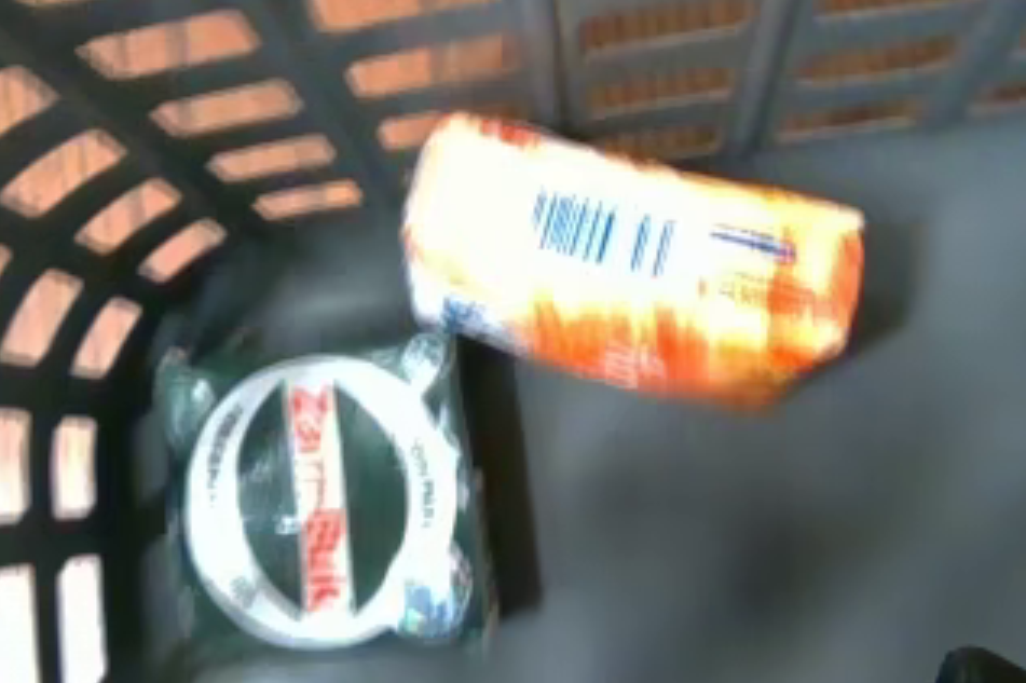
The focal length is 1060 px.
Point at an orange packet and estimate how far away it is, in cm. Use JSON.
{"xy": [652, 276], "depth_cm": 17.1}
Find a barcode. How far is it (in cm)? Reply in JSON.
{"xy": [587, 231], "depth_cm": 17.4}
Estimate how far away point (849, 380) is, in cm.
21.4
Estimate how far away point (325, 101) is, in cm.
18.4
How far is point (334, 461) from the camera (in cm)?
20.9
